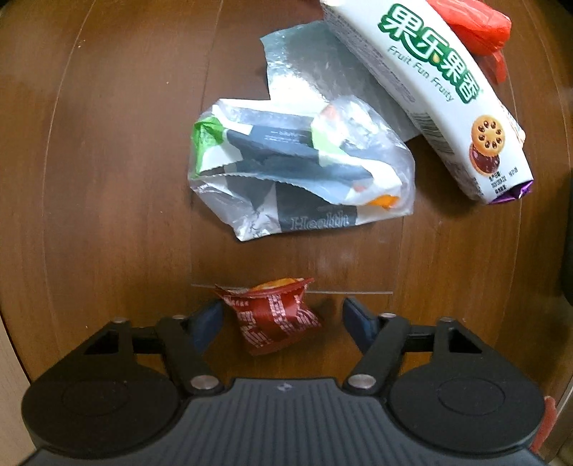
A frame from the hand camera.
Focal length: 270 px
- What's the distance from my viewpoint to the point at (462,246)?
A) 181 mm
B) 91 mm
- A) 181 mm
- Length of the straight line joining the point at (418,191) and the point at (364,163)?
A) 208 mm
B) 123 mm
C) 43 mm
D) 73 mm
- D) 73 mm
- Give me the range from the camera to the point at (282,25).
A) 157 mm
B) 79 mm
- A) 157 mm
- How far do you reckon the point at (282,25) is from the point at (273,103)?
A) 44 mm
B) 25 mm
C) 77 mm
D) 14 mm
- C) 77 mm
- How far back from the lens is the point at (364,163)?
A) 127 mm
B) 49 mm
C) 79 mm
D) 30 mm
- A) 127 mm
